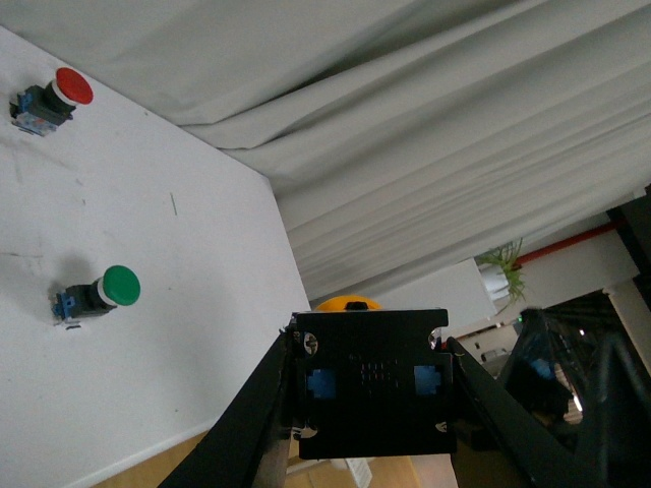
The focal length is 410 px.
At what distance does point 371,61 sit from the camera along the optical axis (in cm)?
62.9

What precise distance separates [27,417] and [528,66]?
0.889 m

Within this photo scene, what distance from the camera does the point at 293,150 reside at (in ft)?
2.680

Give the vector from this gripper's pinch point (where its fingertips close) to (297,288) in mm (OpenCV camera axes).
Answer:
(-72, 65, 806)

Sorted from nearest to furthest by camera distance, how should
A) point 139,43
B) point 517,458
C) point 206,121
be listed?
1. point 517,458
2. point 139,43
3. point 206,121

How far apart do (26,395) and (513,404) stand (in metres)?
0.371

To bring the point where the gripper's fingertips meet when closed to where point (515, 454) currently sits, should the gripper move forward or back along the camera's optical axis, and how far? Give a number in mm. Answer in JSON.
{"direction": "back", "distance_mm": 38}

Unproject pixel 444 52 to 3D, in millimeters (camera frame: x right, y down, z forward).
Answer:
(194, -324, 662)

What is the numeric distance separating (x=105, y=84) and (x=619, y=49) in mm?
868

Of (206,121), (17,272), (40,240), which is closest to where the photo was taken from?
(17,272)

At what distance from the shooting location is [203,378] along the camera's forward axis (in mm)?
511

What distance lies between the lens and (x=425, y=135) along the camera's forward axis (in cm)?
84.9

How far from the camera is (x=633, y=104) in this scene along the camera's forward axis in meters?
0.973

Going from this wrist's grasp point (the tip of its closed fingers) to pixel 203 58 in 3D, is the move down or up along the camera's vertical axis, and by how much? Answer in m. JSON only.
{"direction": "up", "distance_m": 0.275}

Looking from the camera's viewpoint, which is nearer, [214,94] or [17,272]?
[17,272]

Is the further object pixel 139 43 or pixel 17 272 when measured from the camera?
pixel 139 43

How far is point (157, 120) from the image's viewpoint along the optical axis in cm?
62.8

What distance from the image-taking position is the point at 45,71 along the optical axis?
0.454 meters

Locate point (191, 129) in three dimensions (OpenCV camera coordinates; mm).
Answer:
(-225, -202, 681)

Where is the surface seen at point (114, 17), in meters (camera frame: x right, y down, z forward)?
(-0.231, -0.253, 0.439)

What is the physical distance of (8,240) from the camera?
34.8 cm

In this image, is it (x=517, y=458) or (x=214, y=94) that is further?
(x=214, y=94)

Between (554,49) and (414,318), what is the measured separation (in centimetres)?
83.9

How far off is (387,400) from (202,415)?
46.0cm

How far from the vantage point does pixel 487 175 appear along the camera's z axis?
1076 millimetres

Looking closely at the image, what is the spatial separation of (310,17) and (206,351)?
0.456 metres

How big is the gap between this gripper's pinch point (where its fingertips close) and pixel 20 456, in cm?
33.2
